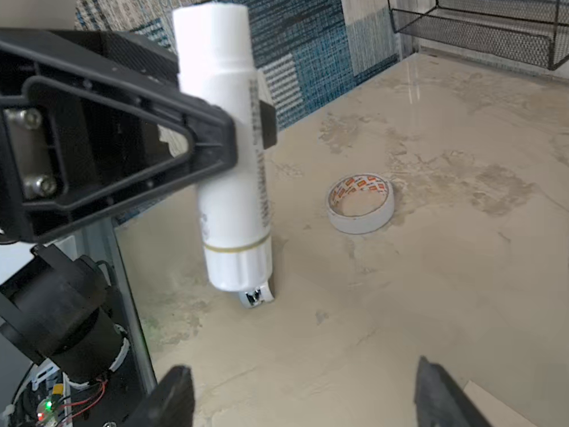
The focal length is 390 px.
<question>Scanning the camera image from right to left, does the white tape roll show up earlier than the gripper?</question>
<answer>yes</answer>
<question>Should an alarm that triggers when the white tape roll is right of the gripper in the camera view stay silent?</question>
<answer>no</answer>
